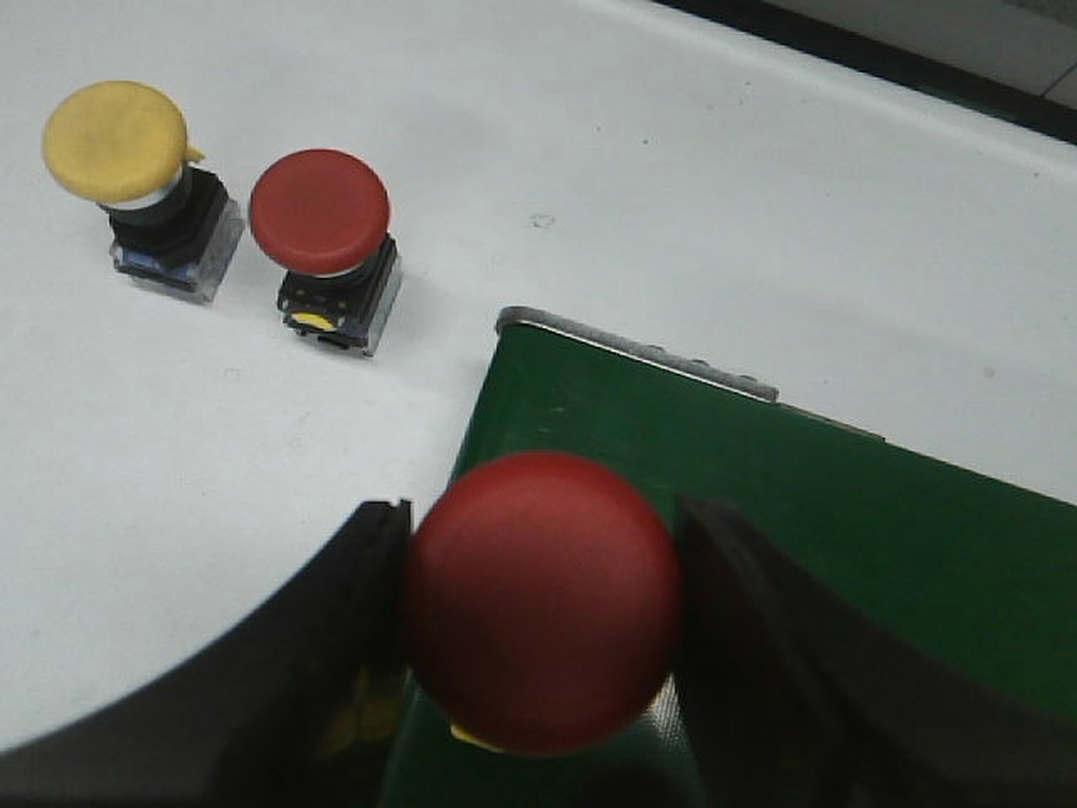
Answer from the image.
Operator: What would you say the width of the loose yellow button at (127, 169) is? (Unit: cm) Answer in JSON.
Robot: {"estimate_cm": 3.8}
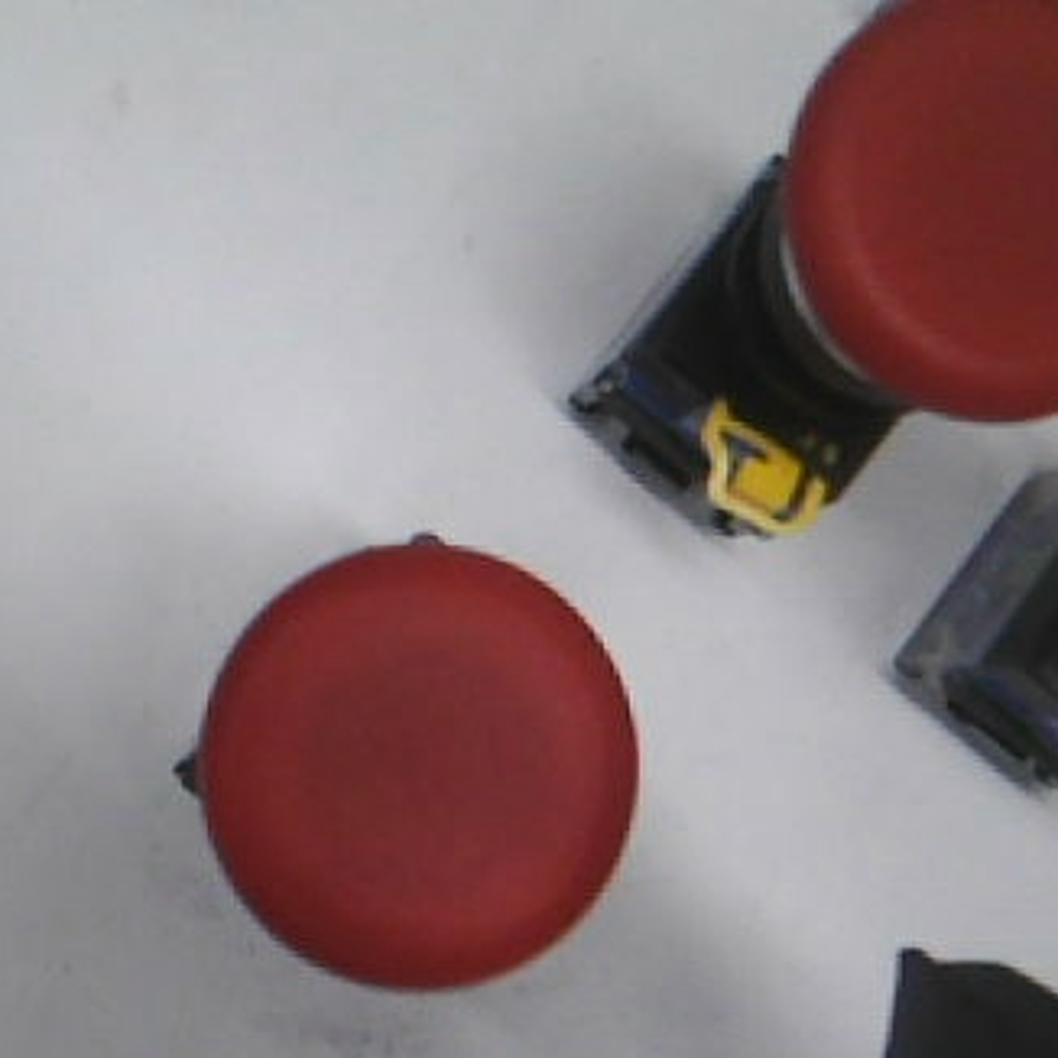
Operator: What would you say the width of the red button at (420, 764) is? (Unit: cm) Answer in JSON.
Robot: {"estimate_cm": 3.8}
